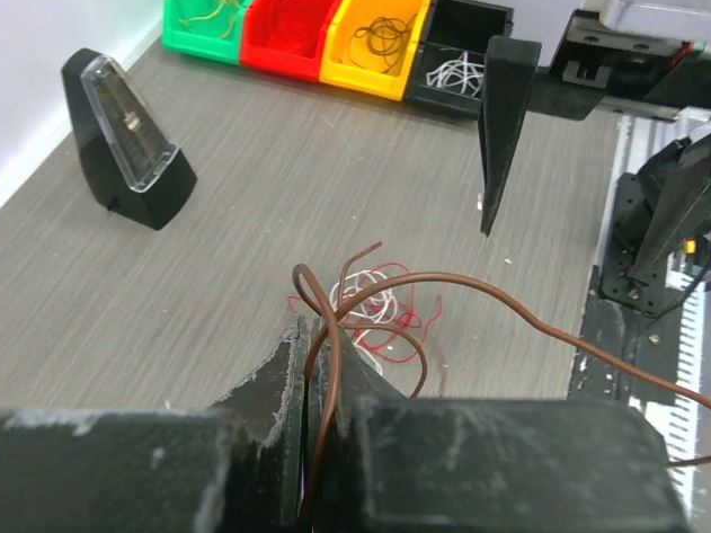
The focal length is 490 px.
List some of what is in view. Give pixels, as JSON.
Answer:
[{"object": "thin dark brown cable", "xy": [479, 284]}]

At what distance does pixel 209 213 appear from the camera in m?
0.601

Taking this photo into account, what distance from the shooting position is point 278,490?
0.171ft

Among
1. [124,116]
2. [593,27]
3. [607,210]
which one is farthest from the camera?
[607,210]

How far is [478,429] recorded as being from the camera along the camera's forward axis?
0.112 feet

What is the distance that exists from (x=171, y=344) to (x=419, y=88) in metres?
0.465

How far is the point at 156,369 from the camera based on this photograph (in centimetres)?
50.3

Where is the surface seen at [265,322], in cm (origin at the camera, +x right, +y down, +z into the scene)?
(-10.1, 6.3, 53.9)

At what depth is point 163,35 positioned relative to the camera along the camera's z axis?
2.272ft

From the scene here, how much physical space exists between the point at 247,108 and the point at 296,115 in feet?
0.238

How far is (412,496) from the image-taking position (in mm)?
31

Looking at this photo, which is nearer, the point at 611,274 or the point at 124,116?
the point at 124,116

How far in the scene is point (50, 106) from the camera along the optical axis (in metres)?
0.637

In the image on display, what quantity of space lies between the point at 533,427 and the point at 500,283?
1.885 ft

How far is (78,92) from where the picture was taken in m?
0.443

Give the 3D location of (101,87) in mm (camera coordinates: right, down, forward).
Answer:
(-241, -171, 446)

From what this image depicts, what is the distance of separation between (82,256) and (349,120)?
0.396m

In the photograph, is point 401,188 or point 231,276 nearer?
point 231,276
